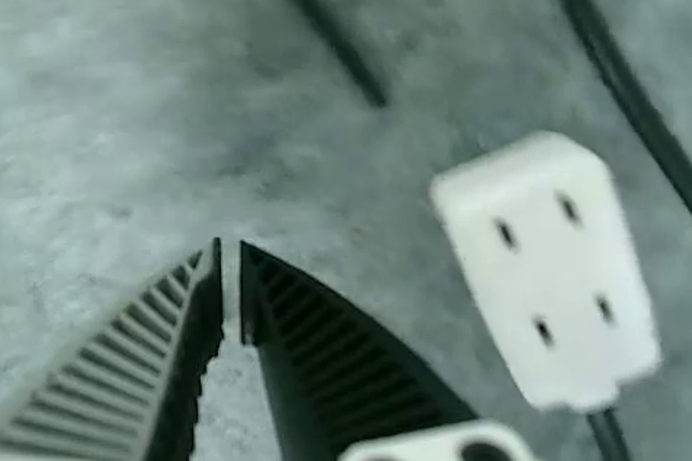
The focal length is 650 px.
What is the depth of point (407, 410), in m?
0.079
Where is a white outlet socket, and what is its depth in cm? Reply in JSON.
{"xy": [548, 269], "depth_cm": 12.0}
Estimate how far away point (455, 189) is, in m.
0.126
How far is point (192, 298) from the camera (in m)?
0.101
